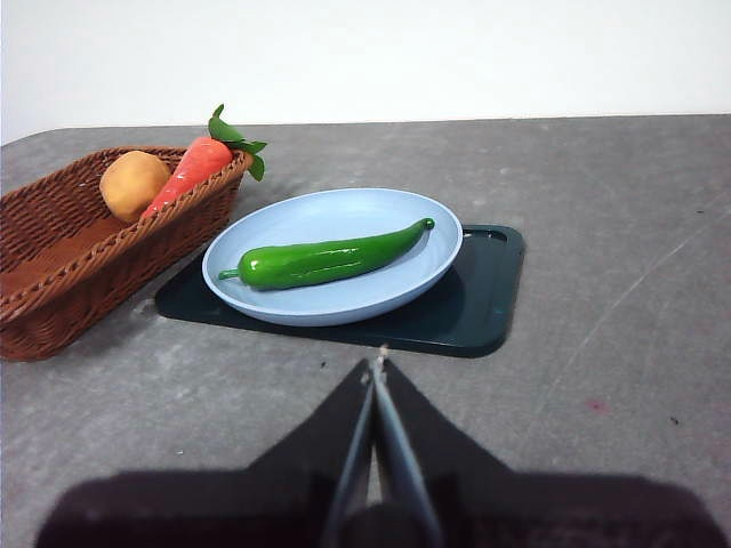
* **camera-to-plate at x=343, y=206 distance (cm):** 47
* **the point at x=168, y=468 camera range (cm):** 27
* **the pepper at x=326, y=258 range from camera (cm):** 38
